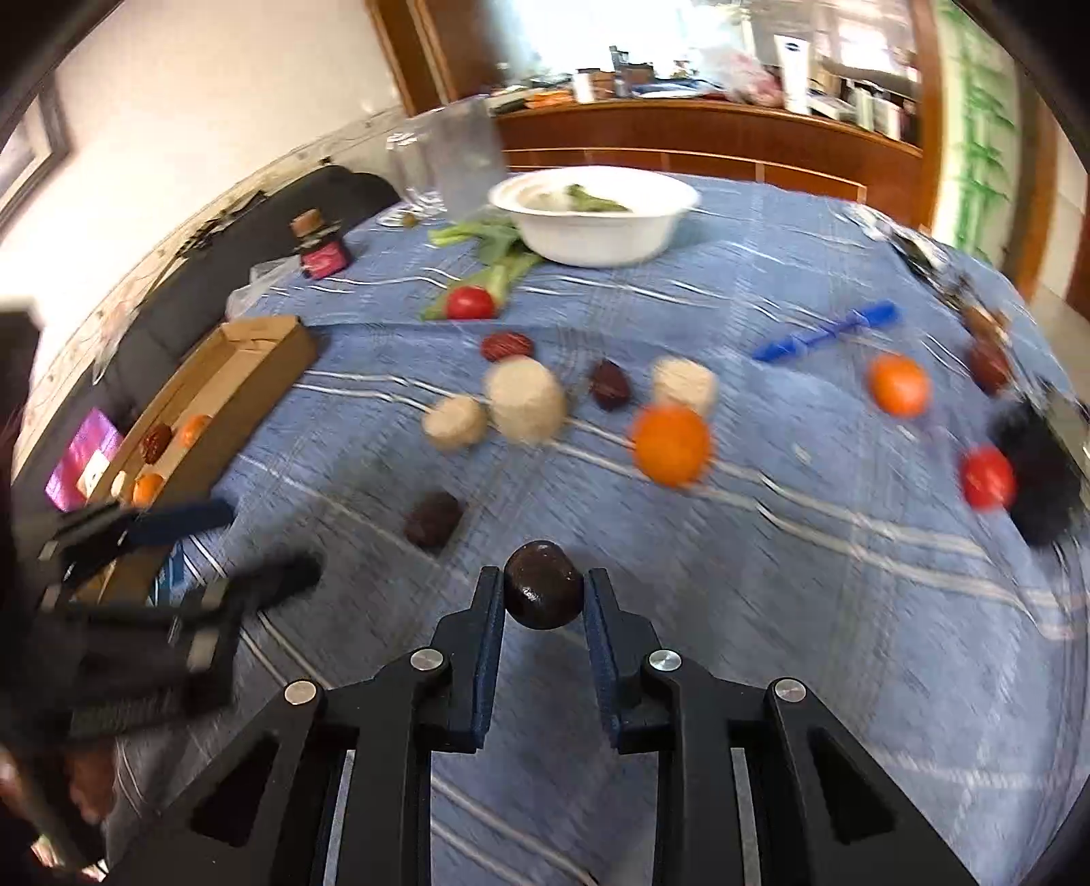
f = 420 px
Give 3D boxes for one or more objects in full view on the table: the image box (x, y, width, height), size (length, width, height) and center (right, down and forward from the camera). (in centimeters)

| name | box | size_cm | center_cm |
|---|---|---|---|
| beige round ball | [484, 356, 83, 89] | [3.2, 2.9, 2.9] | [-0.6, -1.6, 18.4] |

